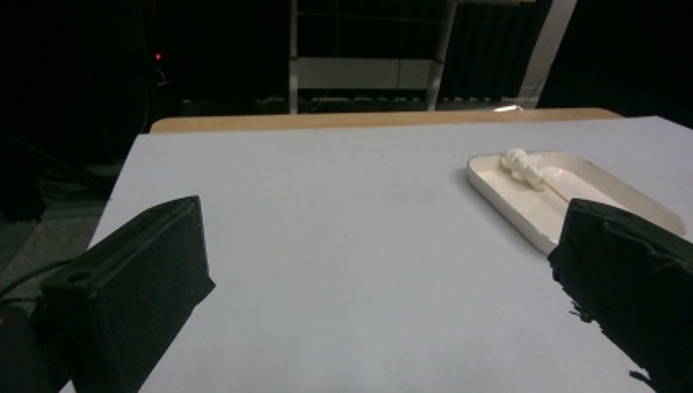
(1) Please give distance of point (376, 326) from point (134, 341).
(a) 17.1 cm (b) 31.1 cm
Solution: a
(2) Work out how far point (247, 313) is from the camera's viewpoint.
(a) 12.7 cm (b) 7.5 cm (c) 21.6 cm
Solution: c
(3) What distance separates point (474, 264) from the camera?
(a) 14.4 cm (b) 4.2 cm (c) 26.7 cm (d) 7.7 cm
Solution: c
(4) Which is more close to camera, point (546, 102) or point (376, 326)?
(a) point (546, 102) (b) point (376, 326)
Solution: b
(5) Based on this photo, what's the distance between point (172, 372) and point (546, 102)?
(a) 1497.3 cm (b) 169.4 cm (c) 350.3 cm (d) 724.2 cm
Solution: b
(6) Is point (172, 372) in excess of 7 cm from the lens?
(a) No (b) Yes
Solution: b
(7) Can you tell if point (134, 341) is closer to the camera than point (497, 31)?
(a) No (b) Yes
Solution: b
